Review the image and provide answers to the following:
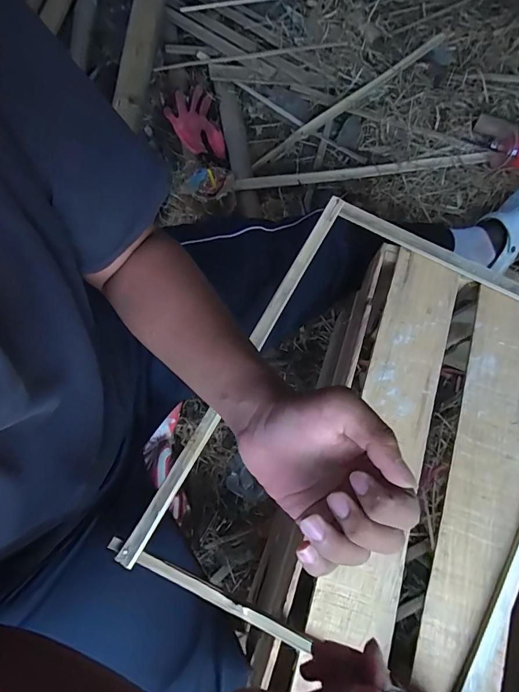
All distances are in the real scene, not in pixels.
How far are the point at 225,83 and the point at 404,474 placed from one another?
3.448 ft

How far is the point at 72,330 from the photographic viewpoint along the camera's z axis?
0.318 meters

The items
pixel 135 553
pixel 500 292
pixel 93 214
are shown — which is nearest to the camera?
pixel 93 214

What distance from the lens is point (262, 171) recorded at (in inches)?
37.89

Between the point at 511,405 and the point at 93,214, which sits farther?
the point at 511,405

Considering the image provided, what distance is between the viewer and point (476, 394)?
501 mm

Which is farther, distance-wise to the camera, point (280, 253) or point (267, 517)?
point (267, 517)

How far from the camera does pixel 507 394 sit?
0.496m

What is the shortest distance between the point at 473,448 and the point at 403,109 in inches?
34.10

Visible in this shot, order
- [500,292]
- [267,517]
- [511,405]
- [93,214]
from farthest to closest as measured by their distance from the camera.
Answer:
[267,517]
[500,292]
[511,405]
[93,214]

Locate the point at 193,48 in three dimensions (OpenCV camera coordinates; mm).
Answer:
(-163, -736, 985)

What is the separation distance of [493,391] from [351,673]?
1.258ft

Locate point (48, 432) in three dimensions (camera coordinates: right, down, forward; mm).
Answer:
(-170, 70, 333)

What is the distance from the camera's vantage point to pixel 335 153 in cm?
100.4

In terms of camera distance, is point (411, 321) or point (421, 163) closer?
point (411, 321)

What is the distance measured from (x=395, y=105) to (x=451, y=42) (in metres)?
0.247

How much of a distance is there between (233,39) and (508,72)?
698 millimetres

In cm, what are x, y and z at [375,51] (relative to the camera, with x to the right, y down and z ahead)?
(30.0, -75.4, 100.5)

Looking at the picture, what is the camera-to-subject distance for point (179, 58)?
0.993 meters

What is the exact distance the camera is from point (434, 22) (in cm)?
104.5

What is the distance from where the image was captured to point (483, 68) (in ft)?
3.330

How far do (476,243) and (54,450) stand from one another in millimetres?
880

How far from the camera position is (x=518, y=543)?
0.450m
